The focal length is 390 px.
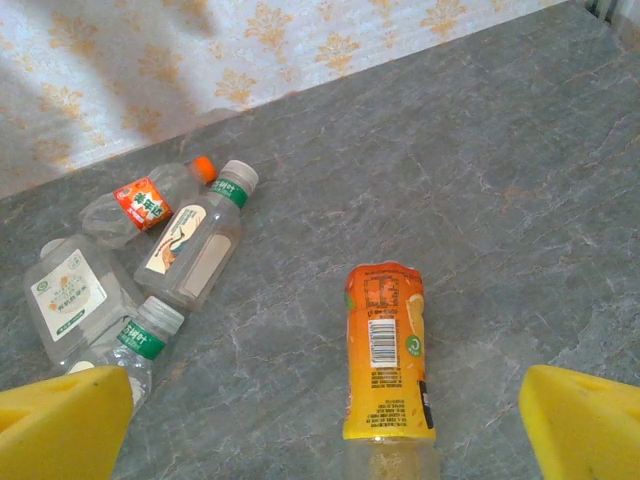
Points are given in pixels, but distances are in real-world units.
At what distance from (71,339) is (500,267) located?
0.391m

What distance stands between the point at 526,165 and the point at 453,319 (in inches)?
7.13

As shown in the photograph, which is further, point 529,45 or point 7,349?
point 529,45

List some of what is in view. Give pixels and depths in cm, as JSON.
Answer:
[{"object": "orange-label bottle", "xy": [388, 351], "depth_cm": 27.0}]

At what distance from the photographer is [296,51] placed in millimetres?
501

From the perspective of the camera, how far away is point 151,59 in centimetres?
47.6

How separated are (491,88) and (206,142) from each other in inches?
14.58

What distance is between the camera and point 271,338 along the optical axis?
362 mm

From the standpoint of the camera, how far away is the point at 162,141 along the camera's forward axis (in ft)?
1.848

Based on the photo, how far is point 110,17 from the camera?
0.432 metres

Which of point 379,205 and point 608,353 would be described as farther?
point 379,205

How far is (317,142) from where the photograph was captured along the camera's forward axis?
482 mm

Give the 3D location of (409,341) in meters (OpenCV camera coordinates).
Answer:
(0.061, 0.074, 0.277)

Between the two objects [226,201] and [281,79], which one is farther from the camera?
[281,79]

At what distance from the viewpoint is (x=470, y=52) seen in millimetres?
501

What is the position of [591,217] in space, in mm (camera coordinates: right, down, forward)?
(239, -17, 346)

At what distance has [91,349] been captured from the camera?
0.343m

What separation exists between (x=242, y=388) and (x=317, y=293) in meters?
0.108
